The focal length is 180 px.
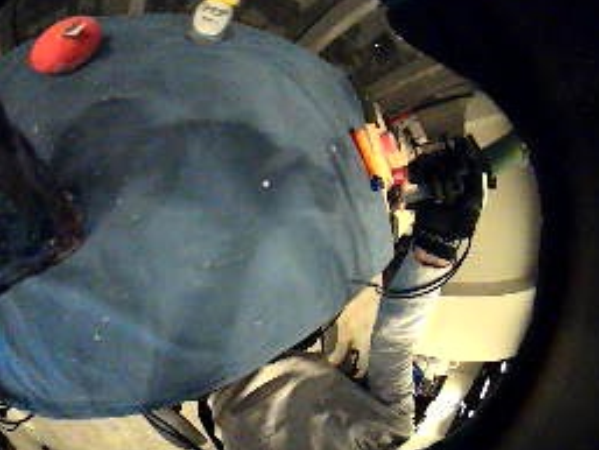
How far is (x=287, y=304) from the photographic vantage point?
0.285 meters

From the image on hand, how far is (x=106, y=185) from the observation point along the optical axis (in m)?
0.126

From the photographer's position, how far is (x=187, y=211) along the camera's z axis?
0.193m

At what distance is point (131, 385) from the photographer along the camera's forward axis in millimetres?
108

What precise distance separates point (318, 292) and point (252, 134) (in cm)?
29.7

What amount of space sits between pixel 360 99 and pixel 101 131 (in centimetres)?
73.8

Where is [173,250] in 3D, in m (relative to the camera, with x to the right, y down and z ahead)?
(-0.146, 0.030, 0.178)

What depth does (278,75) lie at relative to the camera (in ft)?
1.063

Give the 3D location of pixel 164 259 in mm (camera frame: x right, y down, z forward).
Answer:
(-154, 41, 169)

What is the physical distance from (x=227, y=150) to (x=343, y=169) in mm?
280

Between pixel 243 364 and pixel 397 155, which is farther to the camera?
pixel 397 155

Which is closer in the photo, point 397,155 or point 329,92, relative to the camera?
point 329,92

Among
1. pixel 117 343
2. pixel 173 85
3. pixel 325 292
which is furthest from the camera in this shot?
pixel 325 292

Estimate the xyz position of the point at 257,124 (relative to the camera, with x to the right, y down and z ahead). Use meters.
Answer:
(-0.060, -0.167, 0.274)

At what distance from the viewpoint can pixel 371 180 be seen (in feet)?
1.737

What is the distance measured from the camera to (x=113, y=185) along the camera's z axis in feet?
0.433

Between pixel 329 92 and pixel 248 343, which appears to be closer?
pixel 248 343

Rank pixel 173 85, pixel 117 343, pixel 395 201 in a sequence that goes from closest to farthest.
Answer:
pixel 117 343
pixel 173 85
pixel 395 201

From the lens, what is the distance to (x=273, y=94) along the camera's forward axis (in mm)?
307

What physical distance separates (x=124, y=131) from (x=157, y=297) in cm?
21.7

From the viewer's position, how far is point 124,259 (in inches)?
5.38

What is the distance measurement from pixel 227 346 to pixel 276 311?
9.3 centimetres

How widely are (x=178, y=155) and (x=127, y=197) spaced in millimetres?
85
